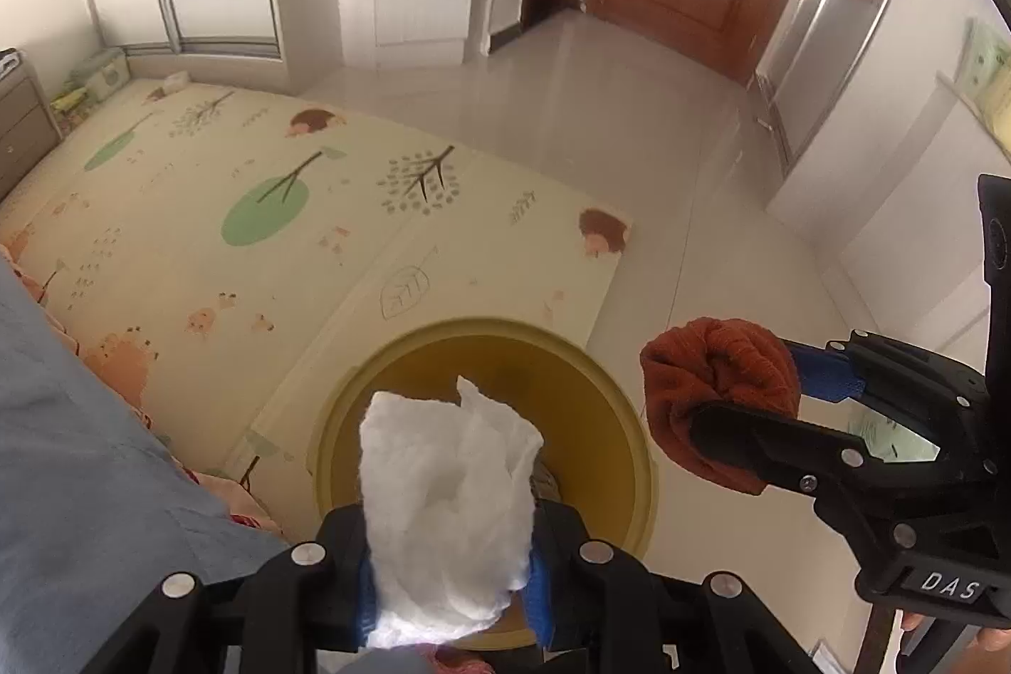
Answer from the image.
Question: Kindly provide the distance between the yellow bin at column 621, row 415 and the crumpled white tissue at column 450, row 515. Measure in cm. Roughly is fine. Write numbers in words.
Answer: thirty-three centimetres

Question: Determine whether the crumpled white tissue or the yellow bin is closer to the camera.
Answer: the crumpled white tissue

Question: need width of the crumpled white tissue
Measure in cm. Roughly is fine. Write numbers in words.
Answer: four centimetres

